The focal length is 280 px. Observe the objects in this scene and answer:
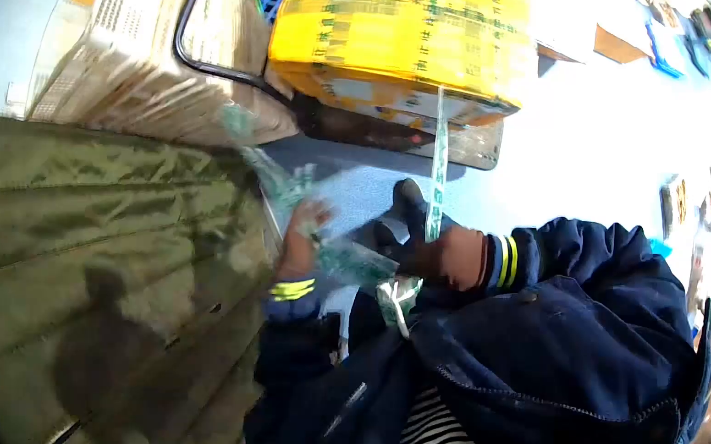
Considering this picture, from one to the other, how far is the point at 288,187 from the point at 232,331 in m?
0.59

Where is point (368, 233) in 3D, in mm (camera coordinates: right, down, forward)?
(62, 53, 1331)

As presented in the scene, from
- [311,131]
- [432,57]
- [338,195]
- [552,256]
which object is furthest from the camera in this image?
[338,195]

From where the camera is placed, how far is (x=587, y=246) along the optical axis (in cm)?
26.2

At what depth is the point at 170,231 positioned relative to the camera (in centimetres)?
72.1

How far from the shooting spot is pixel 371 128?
1.16 metres

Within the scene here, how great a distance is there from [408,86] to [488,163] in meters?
0.75

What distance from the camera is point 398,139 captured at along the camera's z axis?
3.873 feet

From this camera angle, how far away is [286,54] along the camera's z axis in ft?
1.54

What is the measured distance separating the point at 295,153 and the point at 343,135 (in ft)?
0.79

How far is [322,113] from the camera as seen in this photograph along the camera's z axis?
3.701 ft

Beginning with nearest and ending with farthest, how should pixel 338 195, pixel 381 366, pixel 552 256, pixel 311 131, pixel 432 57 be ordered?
pixel 381 366, pixel 552 256, pixel 432 57, pixel 311 131, pixel 338 195

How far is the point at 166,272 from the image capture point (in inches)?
25.23

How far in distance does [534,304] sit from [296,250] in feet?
1.15

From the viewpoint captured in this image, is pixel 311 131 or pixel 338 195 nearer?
pixel 311 131

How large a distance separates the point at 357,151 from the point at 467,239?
1.02m

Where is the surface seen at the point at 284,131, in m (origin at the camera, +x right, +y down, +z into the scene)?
(-0.282, -0.357, 1.061)

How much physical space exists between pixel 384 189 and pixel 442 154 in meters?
0.86

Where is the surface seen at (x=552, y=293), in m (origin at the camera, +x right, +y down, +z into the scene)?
(0.178, 0.068, 0.205)

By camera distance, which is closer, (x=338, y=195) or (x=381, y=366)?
(x=381, y=366)

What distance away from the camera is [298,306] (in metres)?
0.40

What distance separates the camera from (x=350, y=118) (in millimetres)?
1150
